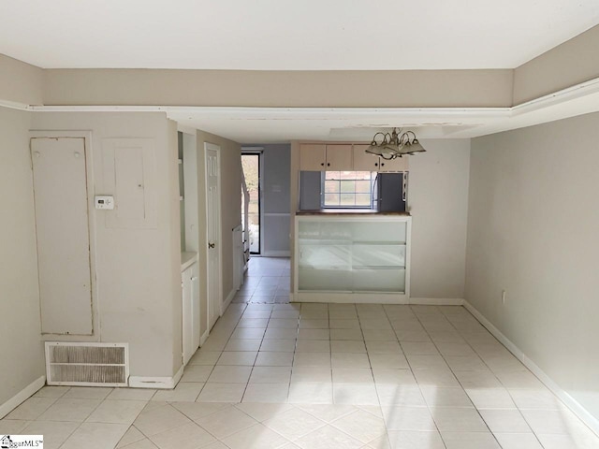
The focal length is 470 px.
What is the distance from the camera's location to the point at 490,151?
4.79m

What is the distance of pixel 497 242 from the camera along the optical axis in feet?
15.1

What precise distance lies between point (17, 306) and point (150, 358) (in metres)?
0.96

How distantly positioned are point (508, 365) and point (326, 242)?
251 centimetres

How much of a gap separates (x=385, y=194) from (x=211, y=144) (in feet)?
10.4

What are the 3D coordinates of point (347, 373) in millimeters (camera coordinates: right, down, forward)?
(384, 1188, 3764)

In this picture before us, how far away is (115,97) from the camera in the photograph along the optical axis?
3.21 m

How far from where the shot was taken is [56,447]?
2.74 meters

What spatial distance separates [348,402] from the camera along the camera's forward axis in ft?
10.8

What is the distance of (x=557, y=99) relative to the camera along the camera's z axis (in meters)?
2.54

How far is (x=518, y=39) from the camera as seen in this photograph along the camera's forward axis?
94.1 inches

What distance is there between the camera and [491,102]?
3113 millimetres

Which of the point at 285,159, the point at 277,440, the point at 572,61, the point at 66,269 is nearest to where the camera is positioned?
the point at 572,61

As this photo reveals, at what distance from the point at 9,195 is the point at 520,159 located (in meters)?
3.95

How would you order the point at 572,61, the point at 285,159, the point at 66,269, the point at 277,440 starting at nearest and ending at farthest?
the point at 572,61
the point at 277,440
the point at 66,269
the point at 285,159

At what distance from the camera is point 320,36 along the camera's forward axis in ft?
7.71

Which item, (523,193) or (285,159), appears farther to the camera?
(285,159)

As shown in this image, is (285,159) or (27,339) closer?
(27,339)

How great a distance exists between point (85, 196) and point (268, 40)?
1.80 meters

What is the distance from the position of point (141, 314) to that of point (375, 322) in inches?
100

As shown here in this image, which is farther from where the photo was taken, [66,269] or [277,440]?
[66,269]

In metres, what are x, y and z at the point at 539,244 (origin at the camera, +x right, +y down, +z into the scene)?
(1.88, 0.16, 3.71)

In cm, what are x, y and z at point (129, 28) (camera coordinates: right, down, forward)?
(-80, -92, 223)
